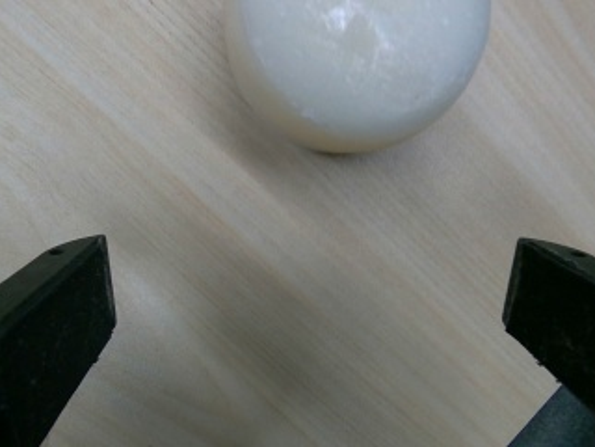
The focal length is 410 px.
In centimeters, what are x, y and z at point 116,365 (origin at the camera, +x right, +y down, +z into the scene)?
(-5.9, 4.6, 12.7)

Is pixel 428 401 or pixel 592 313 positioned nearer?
pixel 592 313

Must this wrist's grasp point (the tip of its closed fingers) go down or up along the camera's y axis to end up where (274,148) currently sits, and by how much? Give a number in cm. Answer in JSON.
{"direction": "up", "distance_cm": 3.0}

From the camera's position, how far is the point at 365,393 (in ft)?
0.47

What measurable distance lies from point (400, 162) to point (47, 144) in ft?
0.36

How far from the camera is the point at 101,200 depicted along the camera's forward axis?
0.12 m

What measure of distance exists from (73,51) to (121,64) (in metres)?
0.01

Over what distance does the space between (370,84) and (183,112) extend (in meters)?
0.06

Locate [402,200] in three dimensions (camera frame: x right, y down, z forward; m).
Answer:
(0.035, -0.008, 0.139)

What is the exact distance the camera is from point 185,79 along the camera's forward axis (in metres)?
0.12

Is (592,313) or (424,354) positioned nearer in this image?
(592,313)

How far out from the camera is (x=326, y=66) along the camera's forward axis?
9.3 cm

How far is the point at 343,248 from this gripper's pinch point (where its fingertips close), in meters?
0.03

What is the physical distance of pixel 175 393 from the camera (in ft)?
0.43

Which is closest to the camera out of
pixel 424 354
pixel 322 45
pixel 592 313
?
pixel 592 313

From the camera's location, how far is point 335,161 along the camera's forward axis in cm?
13.3

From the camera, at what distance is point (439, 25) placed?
0.10m

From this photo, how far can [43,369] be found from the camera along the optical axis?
0.06 metres

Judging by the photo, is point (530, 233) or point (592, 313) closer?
point (592, 313)

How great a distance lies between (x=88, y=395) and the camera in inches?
4.99

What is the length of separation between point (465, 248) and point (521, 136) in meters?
0.04

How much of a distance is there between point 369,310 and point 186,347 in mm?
63

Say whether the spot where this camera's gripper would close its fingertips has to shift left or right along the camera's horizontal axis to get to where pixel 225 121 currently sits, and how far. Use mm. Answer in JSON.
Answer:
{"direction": "left", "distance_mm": 24}

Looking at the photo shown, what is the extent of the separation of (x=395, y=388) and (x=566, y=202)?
91mm

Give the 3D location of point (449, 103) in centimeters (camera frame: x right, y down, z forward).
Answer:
(3.8, -3.0, 10.4)

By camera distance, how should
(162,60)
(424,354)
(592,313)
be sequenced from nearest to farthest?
(592,313), (162,60), (424,354)

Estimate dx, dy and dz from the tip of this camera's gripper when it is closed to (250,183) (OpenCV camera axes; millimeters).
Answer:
(-17, -19, 16)
